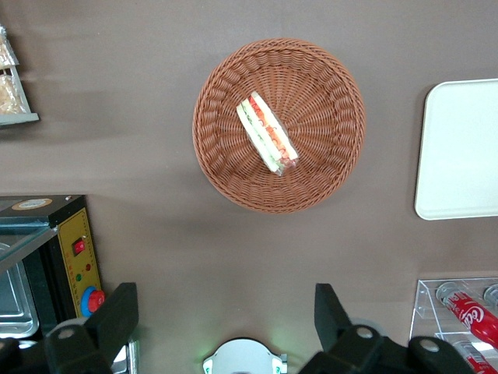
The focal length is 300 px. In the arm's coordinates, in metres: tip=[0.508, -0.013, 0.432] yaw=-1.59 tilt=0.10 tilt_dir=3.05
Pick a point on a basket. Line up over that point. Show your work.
Basket: pixel (308, 89)
Where the gripper would land: (244, 159)
Error right in the image ≈ 0.114 m
Error up in the image ≈ 0.124 m
Image right, in the arm's axes = (cos(yaw), sin(yaw)) = (cos(-1.59), sin(-1.59)) = (-0.019, -1.000)
Image up, in the arm's axes = (-sin(yaw), cos(yaw)) = (1.000, -0.019)
Move = error right * image right + error up * image up = 0.114 * (-0.019, -1.000) + 0.124 * (1.000, -0.019) = (0.122, -0.116) m
Target = tip + move = (0.508, -0.013) + (0.122, -0.116) = (0.630, -0.129) m
Distance to move = sqrt(0.122^2 + (-0.116)^2) = 0.168 m
Lined up already (within 0.02 m)? 0.168 >= 0.02, so no
